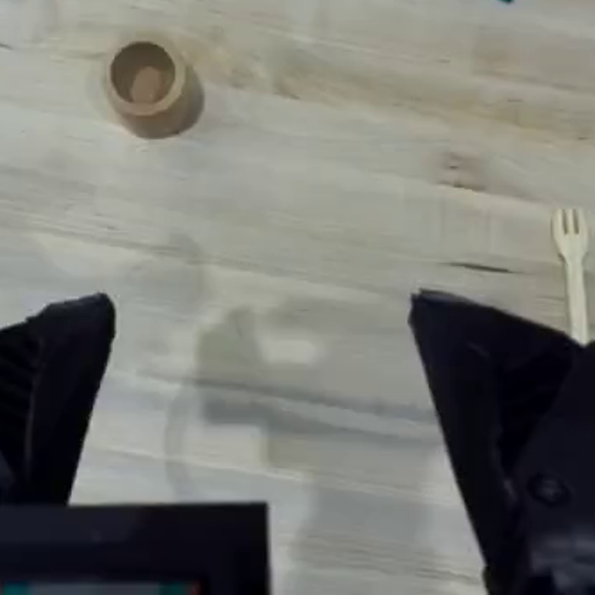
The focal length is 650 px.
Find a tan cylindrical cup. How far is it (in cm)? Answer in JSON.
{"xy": [152, 84], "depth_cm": 46.8}
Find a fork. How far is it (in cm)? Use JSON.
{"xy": [569, 222], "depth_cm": 49.8}
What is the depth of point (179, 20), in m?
0.50
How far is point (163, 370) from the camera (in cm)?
47.7
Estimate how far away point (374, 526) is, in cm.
47.5
